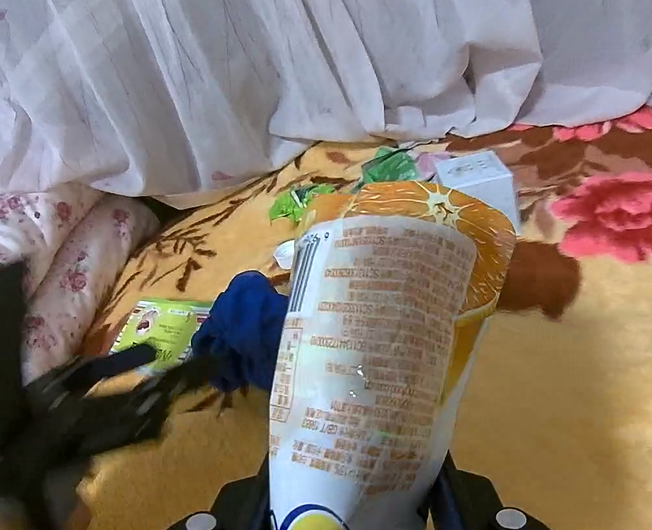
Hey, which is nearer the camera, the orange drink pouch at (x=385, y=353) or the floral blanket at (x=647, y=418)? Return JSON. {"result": "orange drink pouch"}
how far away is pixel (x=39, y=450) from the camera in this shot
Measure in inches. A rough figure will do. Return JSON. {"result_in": 5}
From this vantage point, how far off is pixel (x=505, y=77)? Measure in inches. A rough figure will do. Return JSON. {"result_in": 19}
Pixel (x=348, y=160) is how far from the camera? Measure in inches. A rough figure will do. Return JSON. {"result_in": 24}
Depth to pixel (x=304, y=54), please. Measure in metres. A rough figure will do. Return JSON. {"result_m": 0.50}
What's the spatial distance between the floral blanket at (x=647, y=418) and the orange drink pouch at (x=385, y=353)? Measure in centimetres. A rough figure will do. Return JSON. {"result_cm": 18}
